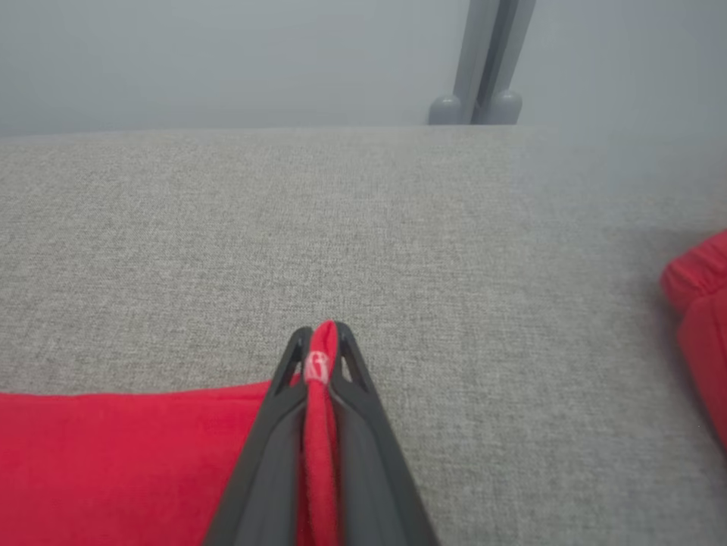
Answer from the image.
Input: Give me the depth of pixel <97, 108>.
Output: Along the camera's viewing axis, pixel <97, 108> is 50.5 centimetres out.
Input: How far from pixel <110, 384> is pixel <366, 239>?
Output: Measured point to point, pixel <366, 239> and pixel <110, 384> are 12.0 centimetres apart.
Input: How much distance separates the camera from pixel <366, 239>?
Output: The range from the camera to pixel <366, 239> is 17.2 centimetres.
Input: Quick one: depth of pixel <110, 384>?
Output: Pixel <110, 384> sits 12.5 centimetres from the camera.
